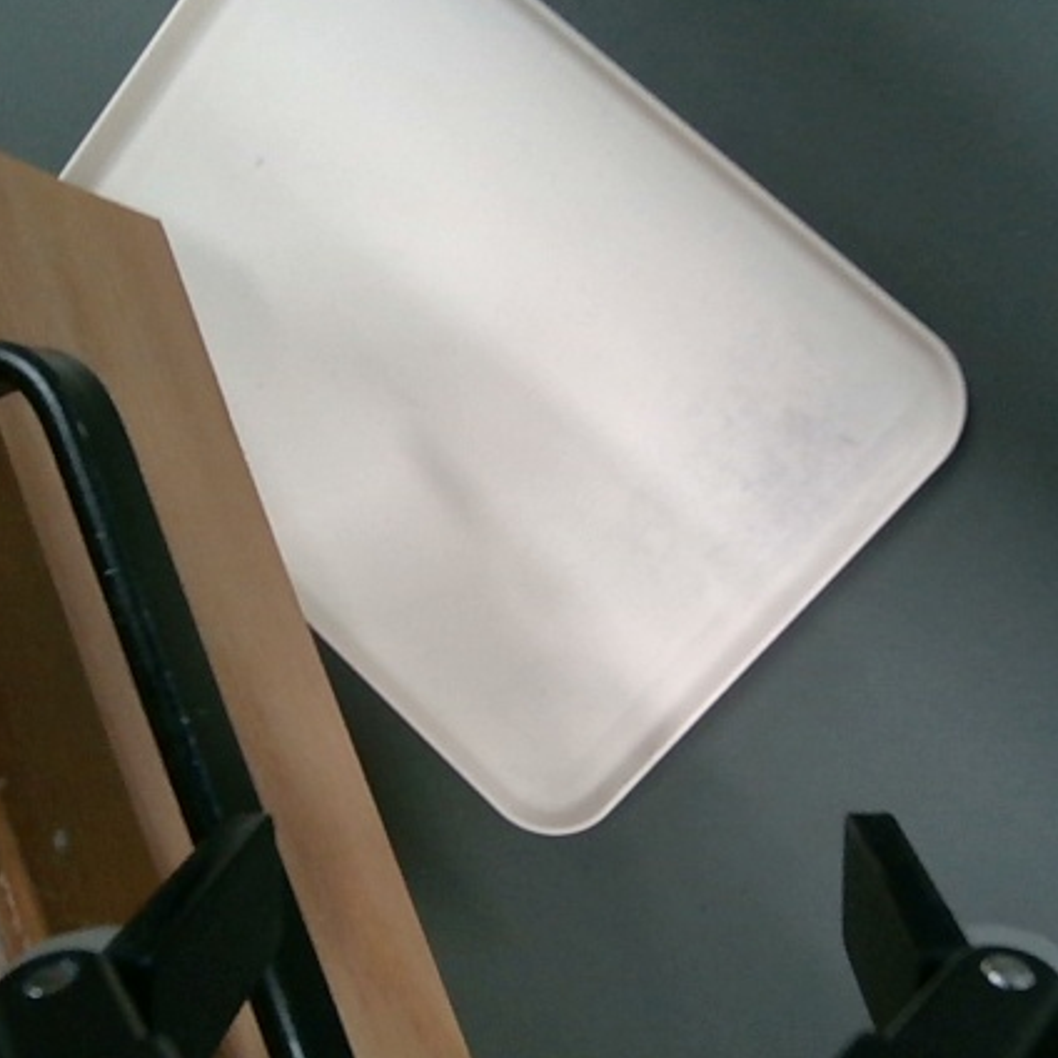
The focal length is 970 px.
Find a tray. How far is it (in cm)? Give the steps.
Pixel: (575, 415)
Edge pixels: (155, 39), (777, 631)
Size in the image = √((777 − 155)² + (631 − 39)²) = 859 px
Physical size ≈ 38.5 cm
Depth = focal length × physical size ÷ size in the image = 970 × 38.5 ÷ 859 = 43.5 cm
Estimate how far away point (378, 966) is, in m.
0.231
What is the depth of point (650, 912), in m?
0.420
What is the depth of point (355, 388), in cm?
43.0
